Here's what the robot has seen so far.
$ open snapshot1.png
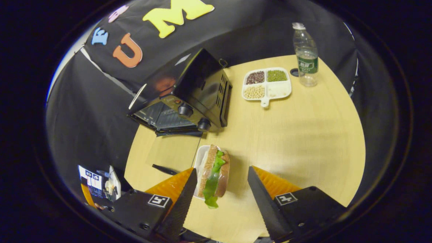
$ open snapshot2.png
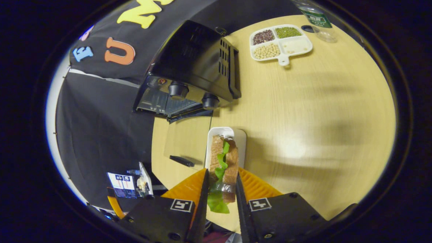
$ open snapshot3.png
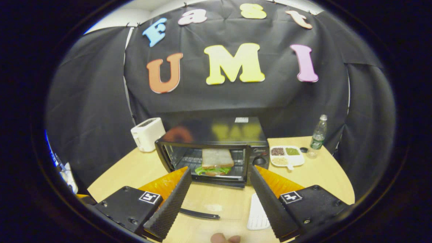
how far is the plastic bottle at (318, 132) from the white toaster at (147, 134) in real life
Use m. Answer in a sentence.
It's about 0.866 m.

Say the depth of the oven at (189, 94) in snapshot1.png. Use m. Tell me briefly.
Depth: 0.237 m.

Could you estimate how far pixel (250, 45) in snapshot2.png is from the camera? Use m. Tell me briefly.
Estimated at 0.246 m.

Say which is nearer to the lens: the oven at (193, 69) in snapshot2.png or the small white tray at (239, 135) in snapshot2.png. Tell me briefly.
Going with the oven.

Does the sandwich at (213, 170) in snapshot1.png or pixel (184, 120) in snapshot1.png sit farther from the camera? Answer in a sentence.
I'd go with pixel (184, 120) in snapshot1.png.

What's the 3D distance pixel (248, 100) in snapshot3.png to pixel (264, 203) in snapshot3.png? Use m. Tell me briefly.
Looks like 0.676 m.

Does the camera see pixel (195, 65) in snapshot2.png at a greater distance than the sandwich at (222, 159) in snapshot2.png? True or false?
True

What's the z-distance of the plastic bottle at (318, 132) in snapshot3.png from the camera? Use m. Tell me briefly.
0.356 m.

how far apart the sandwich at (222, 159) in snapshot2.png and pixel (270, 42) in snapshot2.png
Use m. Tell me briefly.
Around 0.303 m, point to point.

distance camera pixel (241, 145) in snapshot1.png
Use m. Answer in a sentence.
Pixel (241, 145) in snapshot1.png sits about 0.288 m away.

